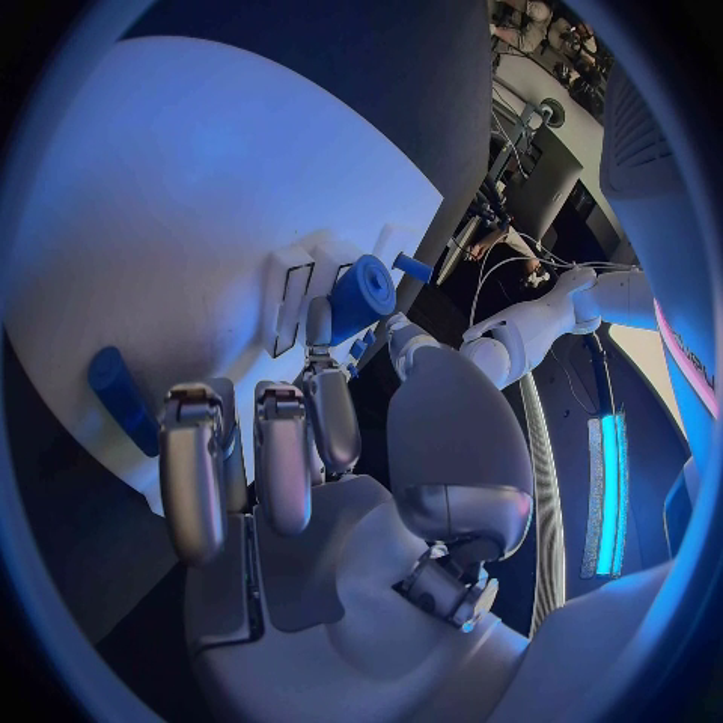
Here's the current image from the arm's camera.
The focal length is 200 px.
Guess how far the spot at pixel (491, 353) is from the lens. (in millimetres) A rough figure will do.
290 millimeters
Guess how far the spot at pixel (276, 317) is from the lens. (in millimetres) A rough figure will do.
105 millimeters
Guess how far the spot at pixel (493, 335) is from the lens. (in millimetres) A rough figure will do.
320 millimeters
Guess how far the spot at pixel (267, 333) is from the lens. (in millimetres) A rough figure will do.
115 millimeters
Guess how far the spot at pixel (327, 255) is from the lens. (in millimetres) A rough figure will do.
110 millimeters
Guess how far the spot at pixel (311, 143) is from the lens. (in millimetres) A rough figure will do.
67 millimeters
